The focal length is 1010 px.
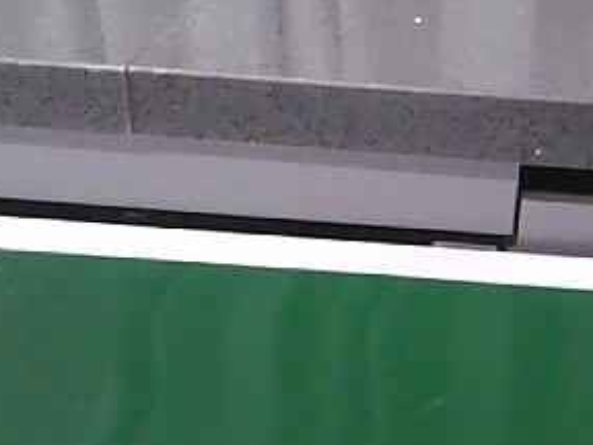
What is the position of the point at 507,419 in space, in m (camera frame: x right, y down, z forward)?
(0.067, 0.063, 0.316)

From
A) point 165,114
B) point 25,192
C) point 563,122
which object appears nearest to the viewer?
point 563,122

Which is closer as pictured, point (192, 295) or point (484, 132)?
point (192, 295)

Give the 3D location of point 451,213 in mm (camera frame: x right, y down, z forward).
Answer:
(92, -6, 597)

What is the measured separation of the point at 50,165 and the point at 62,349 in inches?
11.02

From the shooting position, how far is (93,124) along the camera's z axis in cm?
59.9

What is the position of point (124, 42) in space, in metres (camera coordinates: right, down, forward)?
(-0.101, -0.106, 0.633)

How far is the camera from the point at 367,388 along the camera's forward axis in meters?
0.336

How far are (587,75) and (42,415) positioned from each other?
394mm

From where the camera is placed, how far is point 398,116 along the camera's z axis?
1.862 ft

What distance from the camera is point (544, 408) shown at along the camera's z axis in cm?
32.2

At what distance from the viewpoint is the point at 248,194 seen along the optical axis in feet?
2.007

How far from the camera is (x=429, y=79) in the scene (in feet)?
1.902

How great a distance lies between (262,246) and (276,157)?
0.171ft

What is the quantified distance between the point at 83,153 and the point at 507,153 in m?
0.246

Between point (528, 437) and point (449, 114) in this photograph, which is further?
point (449, 114)

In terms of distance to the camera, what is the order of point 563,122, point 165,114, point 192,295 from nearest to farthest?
point 192,295 < point 563,122 < point 165,114

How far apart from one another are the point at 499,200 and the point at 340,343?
0.836 ft

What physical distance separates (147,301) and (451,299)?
116 mm

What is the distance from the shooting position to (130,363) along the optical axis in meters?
0.351

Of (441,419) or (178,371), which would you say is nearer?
(441,419)

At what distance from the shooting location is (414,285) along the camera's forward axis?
0.401m

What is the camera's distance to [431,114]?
1.848ft
